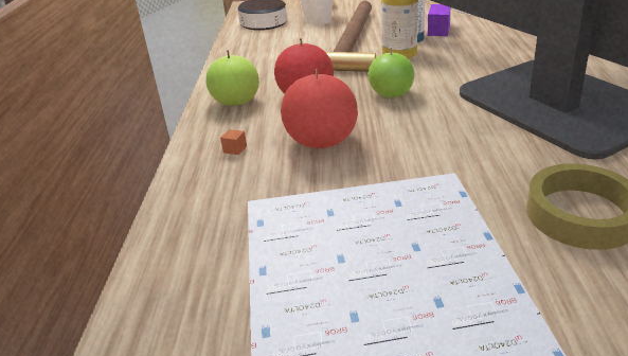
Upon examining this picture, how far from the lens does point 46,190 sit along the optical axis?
78.0 centimetres

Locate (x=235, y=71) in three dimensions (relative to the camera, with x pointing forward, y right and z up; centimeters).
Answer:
(69.7, -9.5, 13.1)

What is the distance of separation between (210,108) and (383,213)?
1.039ft

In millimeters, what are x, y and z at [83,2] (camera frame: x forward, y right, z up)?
(919, -364, 278)

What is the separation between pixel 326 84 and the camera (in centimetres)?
58.8

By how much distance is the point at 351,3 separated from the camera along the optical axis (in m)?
1.083

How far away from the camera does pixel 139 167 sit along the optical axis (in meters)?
1.126

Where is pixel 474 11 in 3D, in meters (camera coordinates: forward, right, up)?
(0.740, 0.218, 0.227)

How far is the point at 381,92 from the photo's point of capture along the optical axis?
70.5cm

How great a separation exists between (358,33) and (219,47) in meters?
0.227

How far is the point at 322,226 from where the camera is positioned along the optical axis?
512 mm

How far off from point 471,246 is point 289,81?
1.082ft

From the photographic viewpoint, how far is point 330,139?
0.595 metres

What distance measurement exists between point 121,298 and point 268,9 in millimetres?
640

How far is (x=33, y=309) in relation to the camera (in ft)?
2.414

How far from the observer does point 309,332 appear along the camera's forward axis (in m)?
0.411

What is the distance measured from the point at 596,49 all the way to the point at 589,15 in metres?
0.042
